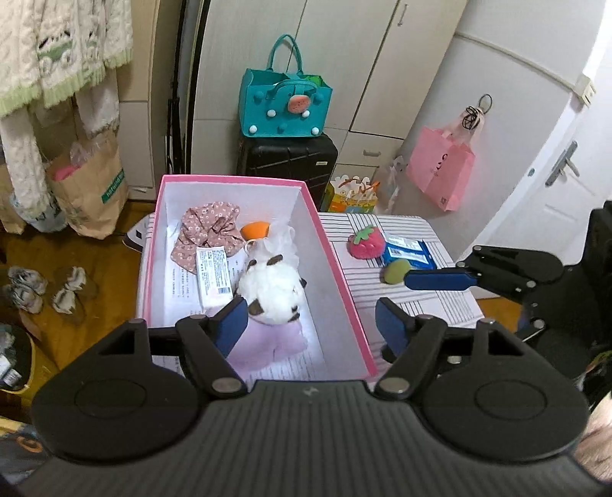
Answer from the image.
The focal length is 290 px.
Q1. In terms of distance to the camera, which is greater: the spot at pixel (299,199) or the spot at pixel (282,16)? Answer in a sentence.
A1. From the camera's viewpoint, the farther of the spot at pixel (299,199) and the spot at pixel (282,16) is the spot at pixel (282,16).

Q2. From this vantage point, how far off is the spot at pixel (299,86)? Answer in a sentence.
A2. The spot at pixel (299,86) has a depth from the camera of 83 cm.

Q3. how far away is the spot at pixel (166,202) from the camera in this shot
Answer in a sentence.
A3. The spot at pixel (166,202) lies at roughly 37 cm from the camera.

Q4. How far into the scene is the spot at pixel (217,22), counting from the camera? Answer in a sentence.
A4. Along the camera's viewing axis, the spot at pixel (217,22) is 71 cm out.

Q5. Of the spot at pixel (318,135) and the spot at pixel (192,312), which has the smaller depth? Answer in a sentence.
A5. Of the spot at pixel (318,135) and the spot at pixel (192,312), the lower depth value goes to the spot at pixel (192,312).

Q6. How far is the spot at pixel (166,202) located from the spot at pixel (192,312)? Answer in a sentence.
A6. The 3D distance between the spot at pixel (166,202) and the spot at pixel (192,312) comes to 16 cm.

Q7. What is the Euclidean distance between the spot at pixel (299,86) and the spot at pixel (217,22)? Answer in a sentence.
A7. The spot at pixel (217,22) lies at a distance from the spot at pixel (299,86) of about 37 cm.

